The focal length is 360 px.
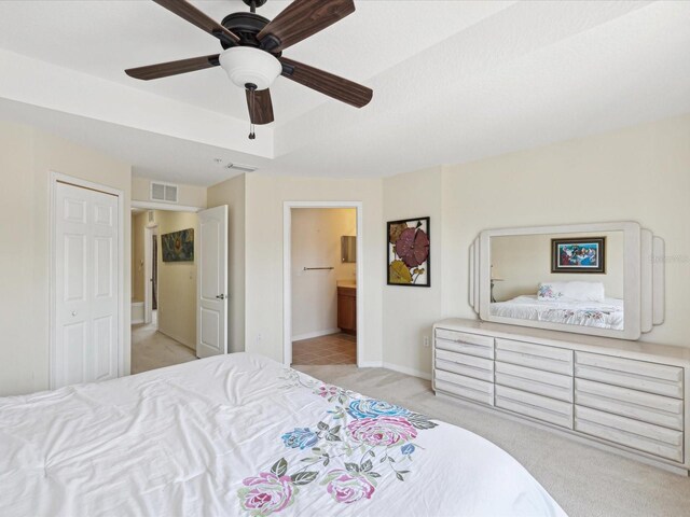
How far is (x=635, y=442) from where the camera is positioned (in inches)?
90.6

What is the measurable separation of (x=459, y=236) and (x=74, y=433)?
333 cm

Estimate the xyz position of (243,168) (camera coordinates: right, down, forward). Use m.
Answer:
(-1.08, -0.95, 3.79)

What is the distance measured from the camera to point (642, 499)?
6.44 feet

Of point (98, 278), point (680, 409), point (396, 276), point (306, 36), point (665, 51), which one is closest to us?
point (306, 36)

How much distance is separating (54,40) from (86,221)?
158 centimetres

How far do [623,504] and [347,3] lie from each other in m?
2.73

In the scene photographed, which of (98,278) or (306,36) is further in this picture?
(98,278)

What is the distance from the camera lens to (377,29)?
192 centimetres

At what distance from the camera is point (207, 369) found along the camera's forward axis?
212 cm

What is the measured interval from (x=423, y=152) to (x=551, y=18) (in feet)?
5.34

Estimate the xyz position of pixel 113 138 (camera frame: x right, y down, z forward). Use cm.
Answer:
(-184, -96, 285)

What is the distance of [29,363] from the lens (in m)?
2.66

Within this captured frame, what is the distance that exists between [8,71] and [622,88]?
3.61 m

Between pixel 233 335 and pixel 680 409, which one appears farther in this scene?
pixel 233 335

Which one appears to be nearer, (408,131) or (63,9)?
(63,9)

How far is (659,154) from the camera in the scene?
2551mm

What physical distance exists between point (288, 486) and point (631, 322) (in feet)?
9.05

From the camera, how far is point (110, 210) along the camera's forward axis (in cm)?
343

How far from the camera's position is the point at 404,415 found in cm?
150

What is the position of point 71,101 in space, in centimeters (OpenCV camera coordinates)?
(-180, -103, 236)

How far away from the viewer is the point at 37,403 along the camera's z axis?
163 cm

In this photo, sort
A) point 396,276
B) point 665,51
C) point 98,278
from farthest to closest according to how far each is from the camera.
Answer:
point 396,276 → point 98,278 → point 665,51
